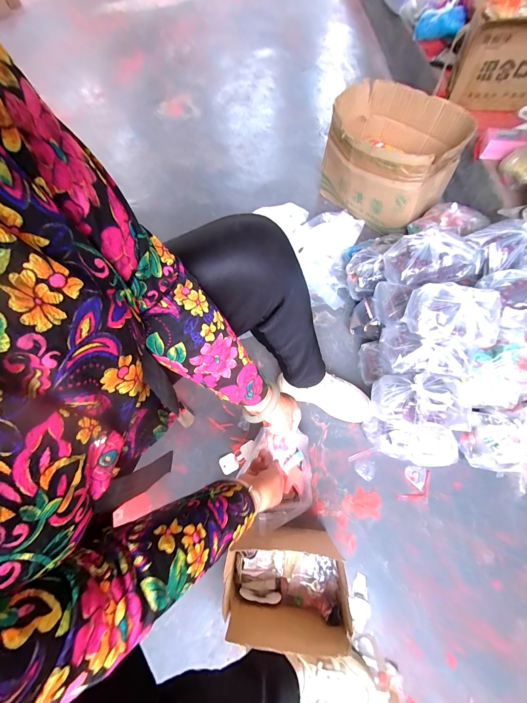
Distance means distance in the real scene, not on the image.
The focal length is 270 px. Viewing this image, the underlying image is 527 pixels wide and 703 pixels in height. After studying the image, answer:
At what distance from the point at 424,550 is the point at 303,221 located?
990 mm

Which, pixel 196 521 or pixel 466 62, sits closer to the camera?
pixel 196 521

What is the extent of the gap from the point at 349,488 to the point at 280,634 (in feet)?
0.985

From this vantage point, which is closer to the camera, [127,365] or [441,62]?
[127,365]

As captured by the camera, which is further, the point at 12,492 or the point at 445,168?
the point at 445,168

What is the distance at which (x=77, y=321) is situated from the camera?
178 millimetres

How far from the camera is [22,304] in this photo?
0.481 ft

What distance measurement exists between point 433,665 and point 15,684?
709 mm

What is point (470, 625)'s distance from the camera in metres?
0.519

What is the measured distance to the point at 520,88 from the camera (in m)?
0.797

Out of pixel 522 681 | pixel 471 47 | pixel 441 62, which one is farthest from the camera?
pixel 441 62

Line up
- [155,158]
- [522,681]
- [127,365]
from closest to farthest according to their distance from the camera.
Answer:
[127,365]
[522,681]
[155,158]

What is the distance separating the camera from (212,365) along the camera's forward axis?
1.147ft

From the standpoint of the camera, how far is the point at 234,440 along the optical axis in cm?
67.8

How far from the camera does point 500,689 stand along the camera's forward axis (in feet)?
1.615

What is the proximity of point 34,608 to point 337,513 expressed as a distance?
571 millimetres

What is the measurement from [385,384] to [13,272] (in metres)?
0.615

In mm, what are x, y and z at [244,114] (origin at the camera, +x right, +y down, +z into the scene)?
(-93, -1175, 1332)

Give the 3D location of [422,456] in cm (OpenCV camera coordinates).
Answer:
(34.7, 22.9, 58.5)

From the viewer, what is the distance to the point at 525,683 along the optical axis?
1.616 feet

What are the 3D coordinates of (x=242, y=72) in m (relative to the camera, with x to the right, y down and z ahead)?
(-0.121, -1.598, 1.536)

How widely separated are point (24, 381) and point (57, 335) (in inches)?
1.29

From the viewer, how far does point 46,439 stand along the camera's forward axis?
167 millimetres
